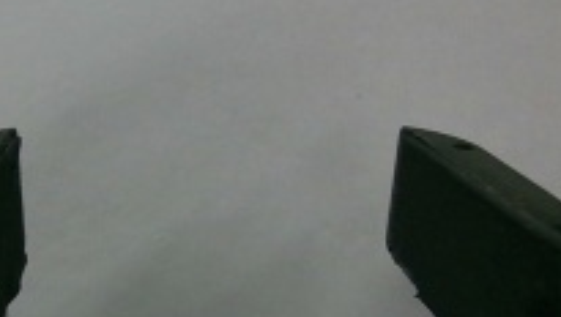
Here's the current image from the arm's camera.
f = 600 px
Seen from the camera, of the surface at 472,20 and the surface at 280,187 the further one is the surface at 472,20.
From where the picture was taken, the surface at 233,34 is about 15.8 cm away.
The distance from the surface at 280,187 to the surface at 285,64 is 3.4 cm.
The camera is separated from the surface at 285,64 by 15.4 cm.
